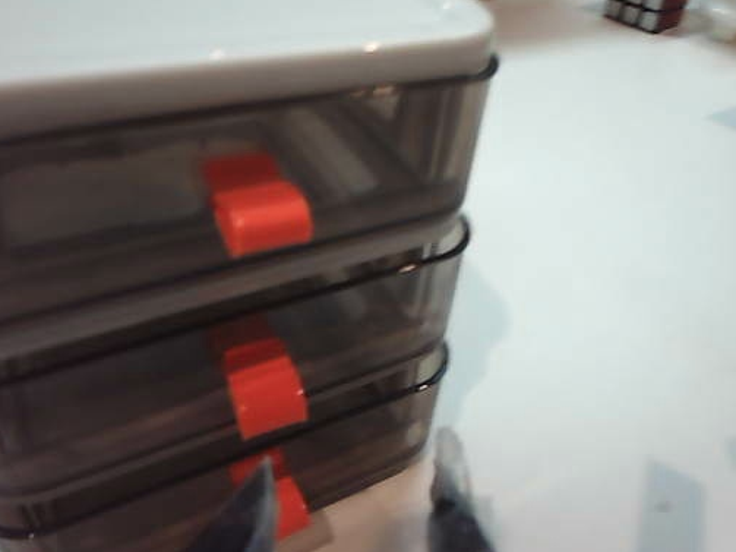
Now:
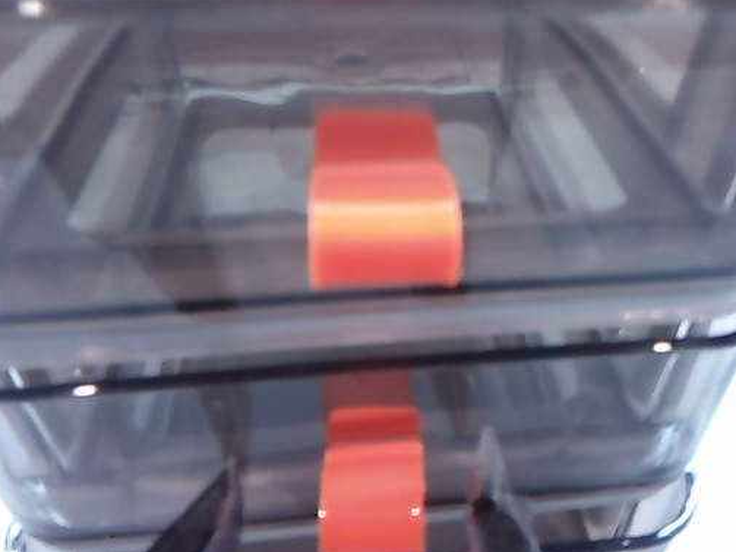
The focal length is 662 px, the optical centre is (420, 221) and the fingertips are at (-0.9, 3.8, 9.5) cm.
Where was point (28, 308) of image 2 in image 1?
[33, 307]
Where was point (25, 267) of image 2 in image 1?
[33, 280]
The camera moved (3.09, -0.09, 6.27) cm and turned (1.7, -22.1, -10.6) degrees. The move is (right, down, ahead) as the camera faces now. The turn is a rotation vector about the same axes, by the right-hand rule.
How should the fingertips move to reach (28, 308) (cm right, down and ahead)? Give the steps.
Same point in image 1: (33, 307)
Lens distortion: small
With the camera's turn undone = (33, 307) rotated by (-1.7, 22.1, 10.6) degrees = (313, 273)
Parallax in x = 313 - 28 = 285 px
Pixels from centre = 313 - 420 = -107 px
Depth = (focal length × move right - pixels from centre × move ahead) / parallax = (662 × 3.09 - (-107) × 6.27) / 285 = (2045.58 - (-670.89)) / 285 = 2716.47 / 285 = 9.5 cm
Right of the camera = (x - centre x) × depth / focal length = (28 - 420) × 9.5 / 662 = -5.6 cm
Down from the camera = (y - centre y) × depth / focal length = (308 - 221) × 9.5 / 662 = 1.2 cm
From the fingertips = (right, down, depth) - fingertips = (-5.6, 1.2, 9.5) - (-0.9, 3.8, 9.5) = (-4.7, -2.6, 0.0) cm
Between the fingers? no
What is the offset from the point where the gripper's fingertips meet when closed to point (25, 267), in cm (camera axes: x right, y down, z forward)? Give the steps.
Same point in image 1: (33, 280)
Lens distortion: small
With the camera's turn undone = (33, 280) rotated by (-1.7, 22.1, 10.6) degrees = (318, 250)
Parallax in x = 318 - 25 = 293 px
Pixels from centre = 318 - 420 = -102 px
Depth = (focal length × move right - pixels from centre × move ahead) / parallax = (662 × 3.09 - (-102) × 6.27) / 293 = (2045.58 - (-639.54)) / 293 = 2685.12 / 293 = 9.2 cm
Right of the camera = (x - centre x) × depth / focal length = (25 - 420) × 9.2 / 662 = -5.5 cm
Down from the camera = (y - centre y) × depth / focal length = (267 - 221) × 9.2 / 662 = 0.6 cm
From the fingertips = (right, down, depth) - fingertips = (-5.5, 0.6, 9.2) - (-0.9, 3.8, 9.5) = (-4.6, -3.2, -0.3) cm
Between the fingers? no
